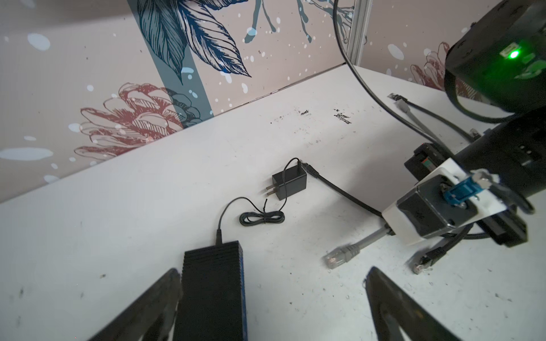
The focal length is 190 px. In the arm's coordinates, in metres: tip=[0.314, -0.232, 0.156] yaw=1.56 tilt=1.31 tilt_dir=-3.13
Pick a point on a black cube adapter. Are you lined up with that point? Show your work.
Black cube adapter: at (211, 317)
Going straight down, the gripper lands at: (282, 337)
Gap right in the picture ≈ -0.066 m
Gap up in the picture ≈ 0.011 m
Picture right, in the arm's axes = (cos(yaw), sin(yaw)) = (cos(1.56), sin(1.56)) = (0.011, 1.000)
Picture up, in the arm's axes = (-sin(yaw), cos(yaw)) = (-1.000, 0.011)
Move = gap right × picture right + gap up × picture up = -0.066 × (0.011, 1.000) + 0.011 × (-1.000, 0.011) = (-0.012, -0.066) m
Target = tip + move = (0.314, -0.232) + (-0.012, -0.066) = (0.302, -0.298) m
Length of the move = √((-0.012)² + (-0.066)²) = 0.067 m
Lined up (within 0.02 m)? 0.067 ≥ 0.02, so no
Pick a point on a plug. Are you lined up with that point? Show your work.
Plug: at (294, 173)
Going straight down, the gripper lands at: (282, 337)
Gap right in the picture ≈ 0.030 m
Gap up in the picture ≈ 0.177 m
Picture right, in the arm's axes = (cos(yaw), sin(yaw)) = (cos(1.56), sin(1.56)) = (0.011, 1.000)
Picture up, in the arm's axes = (-sin(yaw), cos(yaw)) = (-1.000, 0.011)
Move = gap right × picture right + gap up × picture up = 0.030 × (0.011, 1.000) + 0.177 × (-1.000, 0.011) = (-0.177, 0.032) m
Target = tip + move = (0.314, -0.232) + (-0.177, 0.032) = (0.137, -0.200) m
Length of the move = √((-0.177)² + 0.032²) = 0.180 m
Lined up (within 0.02 m)? 0.180 ≥ 0.02, so no
